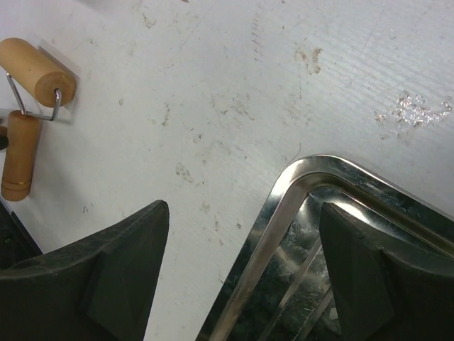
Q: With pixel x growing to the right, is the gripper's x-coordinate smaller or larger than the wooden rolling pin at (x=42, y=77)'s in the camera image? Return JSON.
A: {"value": "larger"}
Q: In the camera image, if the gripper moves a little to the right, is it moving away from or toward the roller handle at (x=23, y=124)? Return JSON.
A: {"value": "away from"}
